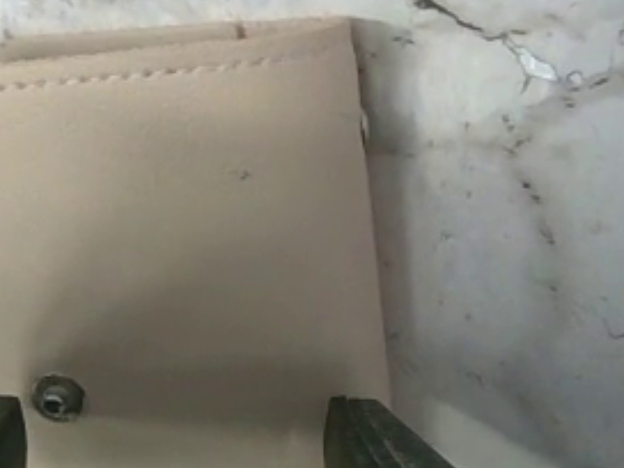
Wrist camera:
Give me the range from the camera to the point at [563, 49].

~131 mm

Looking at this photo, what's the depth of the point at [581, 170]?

~135 mm

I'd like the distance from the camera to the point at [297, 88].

~135 mm

